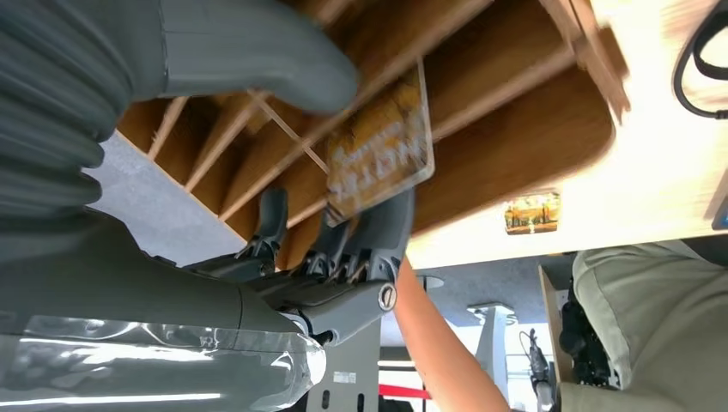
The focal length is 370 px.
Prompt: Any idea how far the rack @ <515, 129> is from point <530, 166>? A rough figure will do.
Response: 1 in

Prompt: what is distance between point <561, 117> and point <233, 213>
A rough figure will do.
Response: 7 in

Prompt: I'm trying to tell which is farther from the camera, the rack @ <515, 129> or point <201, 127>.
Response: point <201, 127>

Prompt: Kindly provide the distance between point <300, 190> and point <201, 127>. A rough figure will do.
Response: 4 in

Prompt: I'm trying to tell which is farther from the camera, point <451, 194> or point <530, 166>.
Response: point <451, 194>

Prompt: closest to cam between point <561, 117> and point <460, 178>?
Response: point <561, 117>

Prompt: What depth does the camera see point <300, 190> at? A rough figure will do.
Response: 9 in

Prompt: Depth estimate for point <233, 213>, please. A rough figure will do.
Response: 9 in

